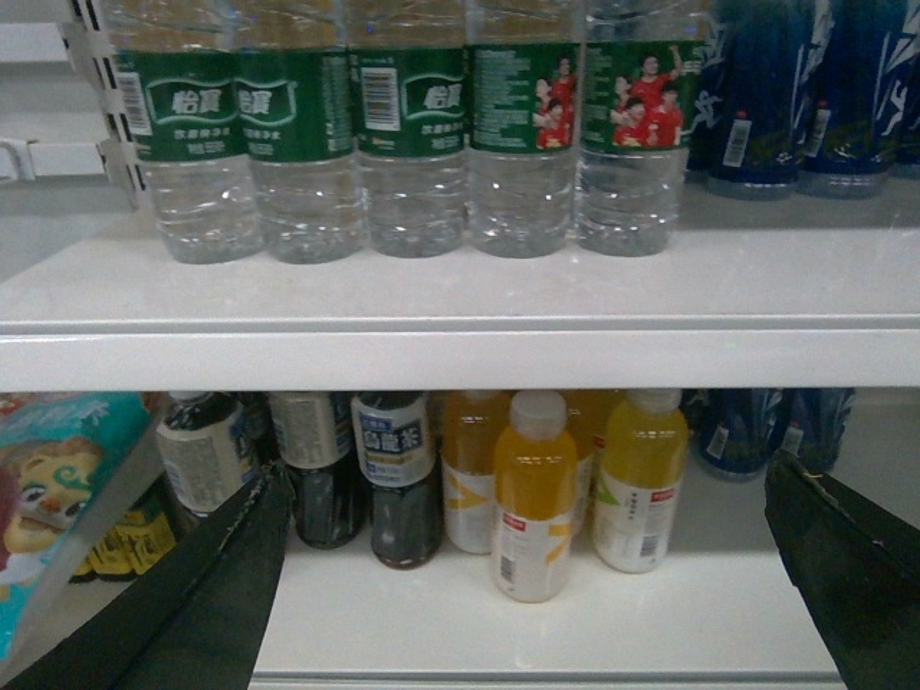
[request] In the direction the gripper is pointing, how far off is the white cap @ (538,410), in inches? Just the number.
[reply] 10.2
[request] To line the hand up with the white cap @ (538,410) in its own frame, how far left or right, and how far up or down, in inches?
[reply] 1.6 to the right / 6.7 down
